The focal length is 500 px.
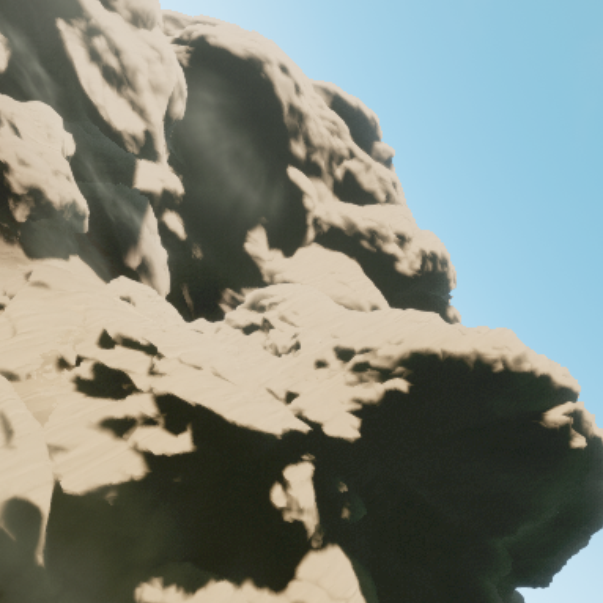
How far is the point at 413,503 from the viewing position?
44804 mm

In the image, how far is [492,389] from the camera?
42249 mm

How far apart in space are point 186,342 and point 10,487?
57.2ft

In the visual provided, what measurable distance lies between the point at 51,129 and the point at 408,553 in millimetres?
60521

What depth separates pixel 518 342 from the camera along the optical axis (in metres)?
43.6

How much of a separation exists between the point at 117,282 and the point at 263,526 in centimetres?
3774

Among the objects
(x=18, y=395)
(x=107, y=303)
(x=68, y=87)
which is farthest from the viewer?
(x=68, y=87)

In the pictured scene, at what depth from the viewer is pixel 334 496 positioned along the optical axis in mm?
38179

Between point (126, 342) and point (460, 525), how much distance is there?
113ft

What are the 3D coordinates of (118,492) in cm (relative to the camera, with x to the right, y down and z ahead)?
(-1190, 1256, 3234)

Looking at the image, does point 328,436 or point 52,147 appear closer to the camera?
point 328,436

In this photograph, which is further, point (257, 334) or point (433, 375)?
point (257, 334)

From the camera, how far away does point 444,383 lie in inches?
1656

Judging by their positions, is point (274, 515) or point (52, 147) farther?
point (52, 147)

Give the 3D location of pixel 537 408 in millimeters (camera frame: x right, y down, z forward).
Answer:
(20518, 9407, 42539)

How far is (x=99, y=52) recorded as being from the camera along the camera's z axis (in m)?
77.0

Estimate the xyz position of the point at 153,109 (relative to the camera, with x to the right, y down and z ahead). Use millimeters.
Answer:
(-22240, -28638, 79390)

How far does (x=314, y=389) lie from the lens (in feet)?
144

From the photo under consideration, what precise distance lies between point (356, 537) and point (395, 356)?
15.5 m

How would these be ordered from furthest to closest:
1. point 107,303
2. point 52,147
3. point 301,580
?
point 52,147 > point 107,303 > point 301,580

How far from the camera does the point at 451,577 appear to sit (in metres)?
45.5

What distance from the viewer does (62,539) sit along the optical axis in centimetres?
3246

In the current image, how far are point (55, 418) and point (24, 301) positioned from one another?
12.4 meters
